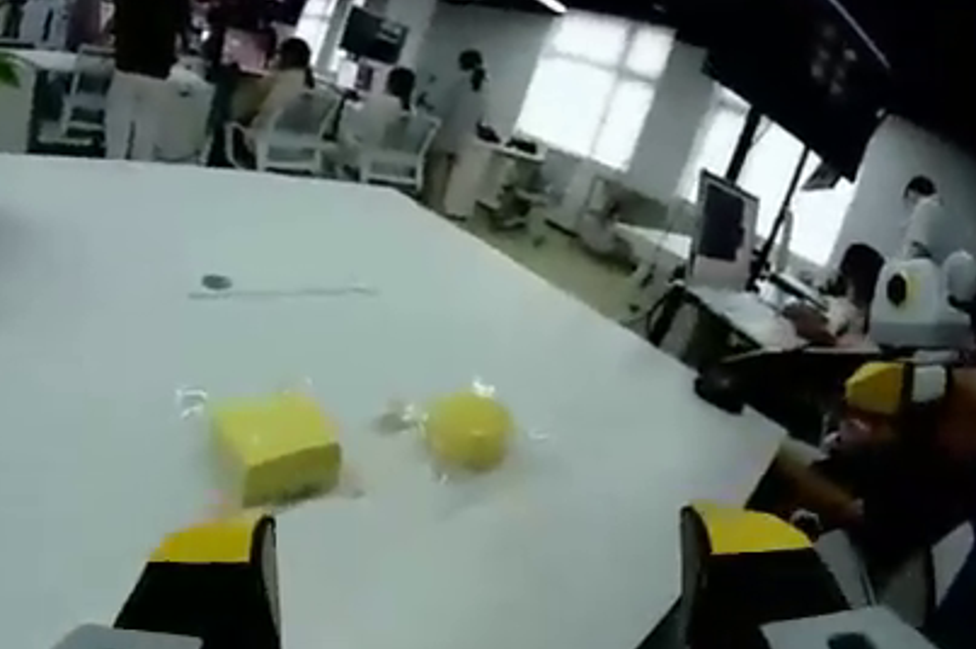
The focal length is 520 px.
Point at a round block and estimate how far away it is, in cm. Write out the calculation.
Location: (471, 424)
Edges: (422, 431), (512, 431)
Size in the image = 512 - 422 = 90 px
Actual size ≈ 8.2 cm
Distance from the camera = focal length × actual size / size in the image = 520 × 8.2 / 90 = 47.4 cm
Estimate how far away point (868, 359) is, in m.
0.288
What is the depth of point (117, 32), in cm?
200.4
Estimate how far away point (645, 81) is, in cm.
513.2
